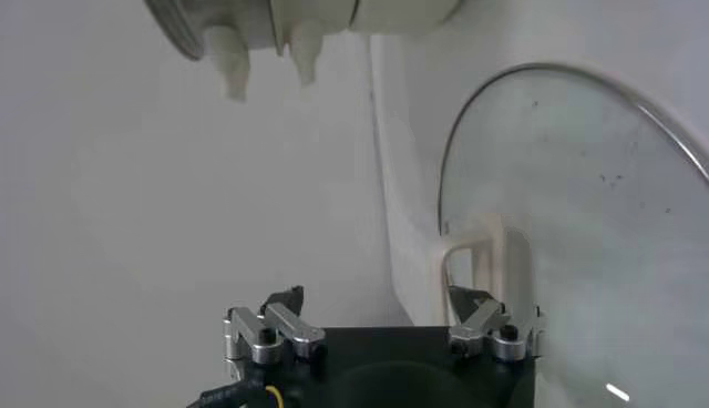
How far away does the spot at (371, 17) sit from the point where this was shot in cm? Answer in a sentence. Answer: Its depth is about 27.5 cm.
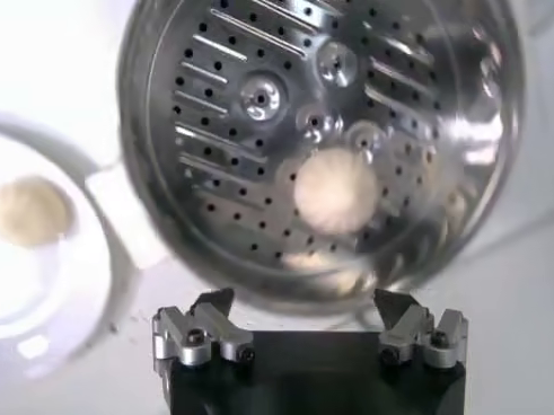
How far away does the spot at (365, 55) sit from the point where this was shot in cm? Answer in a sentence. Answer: Its depth is about 32.9 cm.
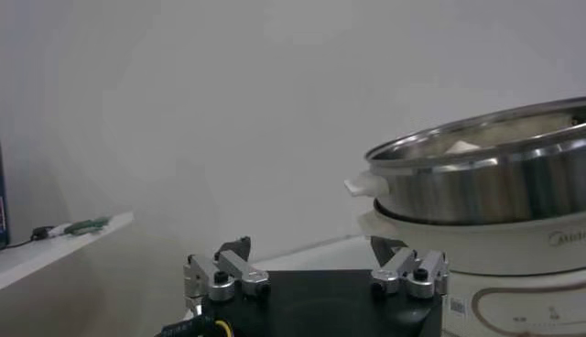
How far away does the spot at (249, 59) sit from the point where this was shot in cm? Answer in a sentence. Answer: Its depth is about 68.1 cm.
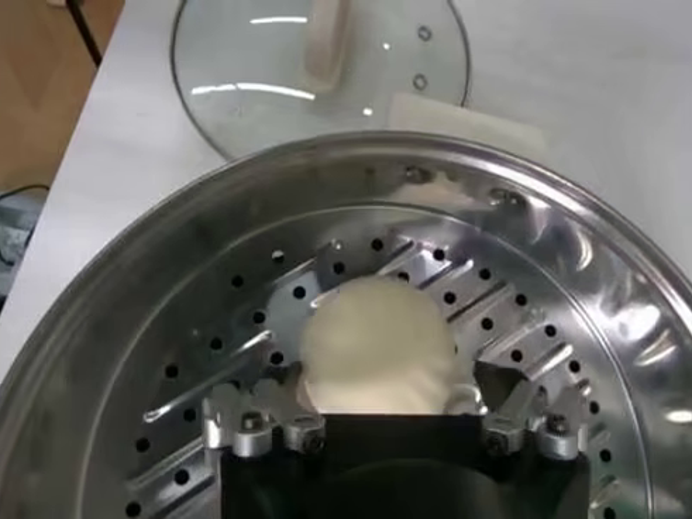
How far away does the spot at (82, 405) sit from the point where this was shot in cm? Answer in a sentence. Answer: Its depth is about 20.2 cm.
